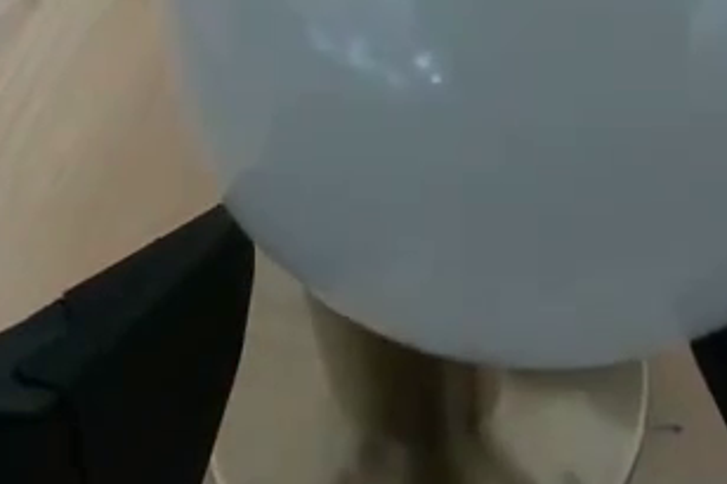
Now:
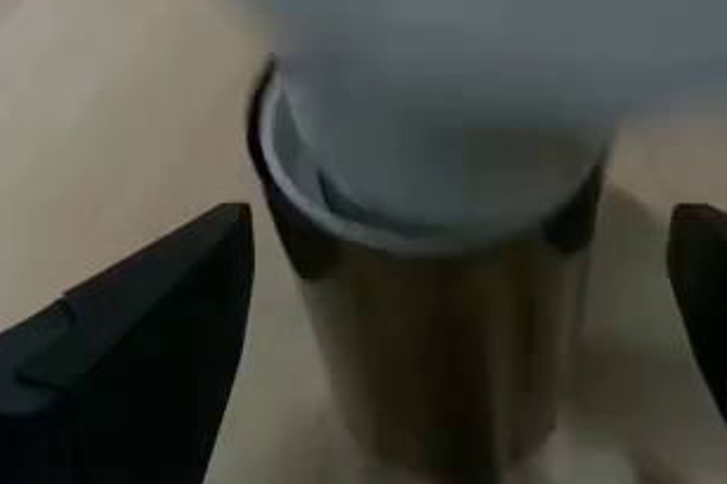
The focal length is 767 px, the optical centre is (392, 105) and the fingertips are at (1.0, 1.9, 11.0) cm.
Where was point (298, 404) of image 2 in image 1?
[301, 386]
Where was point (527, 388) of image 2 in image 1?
[478, 369]
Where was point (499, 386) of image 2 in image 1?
[450, 364]
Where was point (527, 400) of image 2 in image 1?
[478, 378]
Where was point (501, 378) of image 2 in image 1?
[455, 361]
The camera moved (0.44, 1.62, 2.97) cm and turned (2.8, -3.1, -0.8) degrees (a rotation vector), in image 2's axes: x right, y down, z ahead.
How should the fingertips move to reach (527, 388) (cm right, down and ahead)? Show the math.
Same point in image 1: (478, 369)
Lens distortion: small
Without the rotation = (478, 369) rotated by (-2.8, 3.1, 0.8) degrees = (518, 415)
Parallax in y = 415 - 388 = 27 px
Pixels from centre = 415 - 105 = 310 px
Depth = (focal length * move down - pixels from centre * move ahead) / parallax = (767 * 1.62 - 310 * 2.97) / 27 = (1242.54 - 920.7) / 27 = 321.84 / 27 = 11.9 cm
Right of the camera = (x - centre x) * depth / focal length = (527 - 392) * 11.9 / 767 = 2.1 cm
Down from the camera = (y - centre y) * depth / focal length = (388 - 105) * 11.9 / 767 = 4.4 cm
From the fingertips = (right, down, depth) - fingertips = (2.1, 4.4, 11.9) - (1.0, 1.9, 11.0) = (1.1, 2.5, 0.9) cm
Between the fingers? no
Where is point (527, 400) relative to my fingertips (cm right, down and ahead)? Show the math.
Same point in image 1: (478, 378)
Lens distortion: small
Without the rotation = (478, 378) rotated by (-2.8, 3.1, 0.8) degrees = (518, 425)
Parallax in y = 425 - 400 = 25 px
Pixels from centre = 425 - 105 = 320 px
Depth = (focal length * move down - pixels from centre * move ahead) / parallax = (767 * 1.62 - 320 * 2.97) / 25 = (1242.54 - 950.4) / 25 = 292.14 / 25 = 11.7 cm
Right of the camera = (x - centre x) * depth / focal length = (527 - 392) * 11.7 / 767 = 2.1 cm
Down from the camera = (y - centre y) * depth / focal length = (400 - 105) * 11.7 / 767 = 4.5 cm
From the fingertips = (right, down, depth) - fingertips = (2.1, 4.5, 11.7) - (1.0, 1.9, 11.0) = (1.1, 2.6, 0.7) cm
Between the fingers? no
